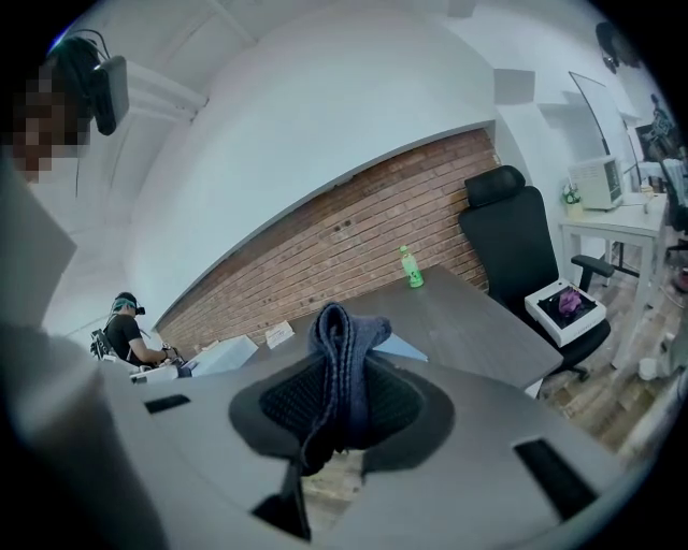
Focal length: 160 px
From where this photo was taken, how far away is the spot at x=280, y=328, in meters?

0.970 m

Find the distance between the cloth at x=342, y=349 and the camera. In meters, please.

0.091 m

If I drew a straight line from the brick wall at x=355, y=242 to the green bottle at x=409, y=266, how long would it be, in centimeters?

35.3 cm

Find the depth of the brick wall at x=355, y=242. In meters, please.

0.937 m

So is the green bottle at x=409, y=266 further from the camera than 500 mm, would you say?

yes

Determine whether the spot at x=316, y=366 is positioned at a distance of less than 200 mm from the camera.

yes

